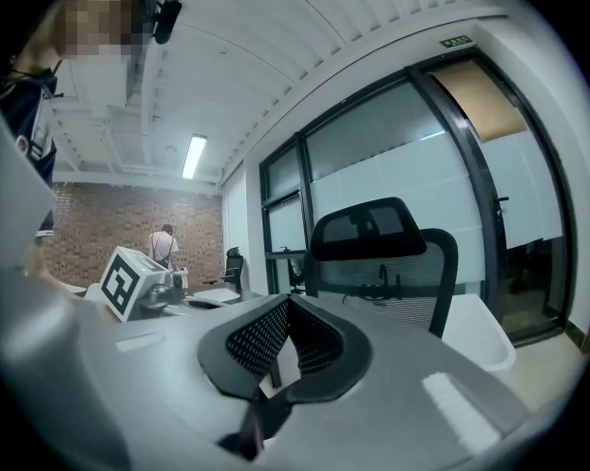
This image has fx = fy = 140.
Camera-to-surface at (313, 286) range (feet)?
1.8
Is it the case that the surface at (263, 235) lies farther from the camera than the surface at (248, 293)?
yes
Compute the depth of the surface at (319, 152) in camera coordinates. In feet, please.
5.4
How far is the surface at (241, 178) from me, looking through this camera (feet)?
7.8
does the camera sit more than 15 ft from the surface at (275, 187)
no
What's the camera depth reading for the surface at (275, 211) (feet)?
7.3
